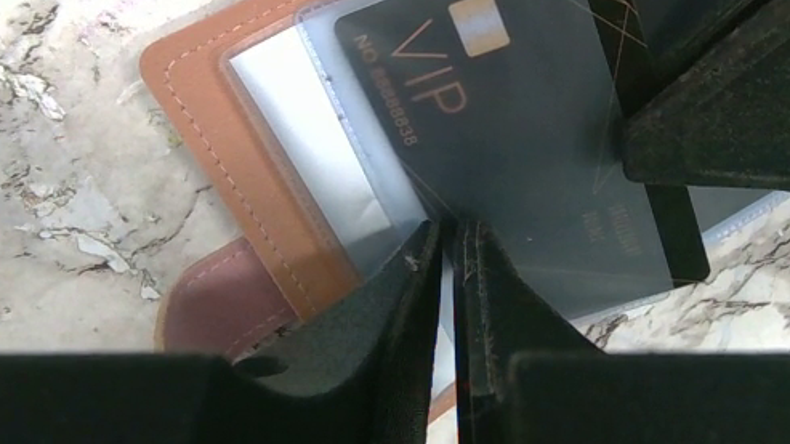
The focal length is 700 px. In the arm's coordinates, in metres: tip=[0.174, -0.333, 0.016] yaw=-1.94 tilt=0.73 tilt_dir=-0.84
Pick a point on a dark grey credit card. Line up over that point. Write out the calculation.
Dark grey credit card: pixel (483, 68)
Going straight down, the gripper lands at: (436, 223)
Offset right in the picture ≈ 0.005 m
Offset up in the picture ≈ 0.037 m
Picture right, in the arm's axes = (cos(yaw), sin(yaw)) = (cos(-1.94), sin(-1.94)) = (-0.361, -0.933)
Picture up, in the arm's axes = (-sin(yaw), cos(yaw)) = (0.933, -0.361)
Move = offset right × picture right + offset up × picture up = 0.005 × (-0.361, -0.933) + 0.037 × (0.933, -0.361) = (0.033, -0.018) m
Target = tip + move = (0.174, -0.333) + (0.033, -0.018) = (0.207, -0.351) m
Distance to move = √(0.033² + (-0.018)²) = 0.038 m
Lined up before the move (within 0.02 m)? 0.038 ≥ 0.02, so no
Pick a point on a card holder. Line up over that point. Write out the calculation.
Card holder: pixel (223, 116)
Going straight down, the gripper lands at: (436, 223)
Offset right in the picture ≈ -0.042 m
Offset up in the picture ≈ 0.029 m
Picture right, in the arm's axes = (cos(yaw), sin(yaw)) = (cos(-1.94), sin(-1.94)) = (-0.361, -0.933)
Picture up, in the arm's axes = (-sin(yaw), cos(yaw)) = (0.933, -0.361)
Move = offset right × picture right + offset up × picture up = -0.042 × (-0.361, -0.933) + 0.029 × (0.933, -0.361) = (0.042, 0.029) m
Target = tip + move = (0.174, -0.333) + (0.042, 0.029) = (0.216, -0.304) m
Distance to move = √(0.042² + 0.029²) = 0.051 m
Lined up before the move (within 0.02 m)? 0.051 ≥ 0.02, so no
